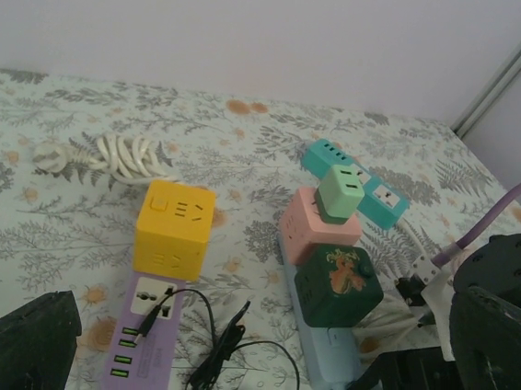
how much do we translate the arm in the plane at right angles to the fingers to target the purple power strip
(A) right by 3.5 inches; down by 7.3 inches
(B) left by 3.5 inches; up by 7.3 inches
(C) left by 3.5 inches; down by 7.3 inches
(D) right by 3.5 inches; up by 7.3 inches
Answer: C
is the yellow cube on the gripper's right side
(A) Yes
(B) No
Answer: B
How far in the gripper's pointing direction does the purple power strip lie beyond the fingertips?
(A) 7.5 inches
(B) 5.1 inches
Answer: B
How much more must the gripper move forward for its fingers to be level with the yellow cube?
(A) 25.6 inches
(B) 8.5 inches
(C) 14.8 inches
Answer: B
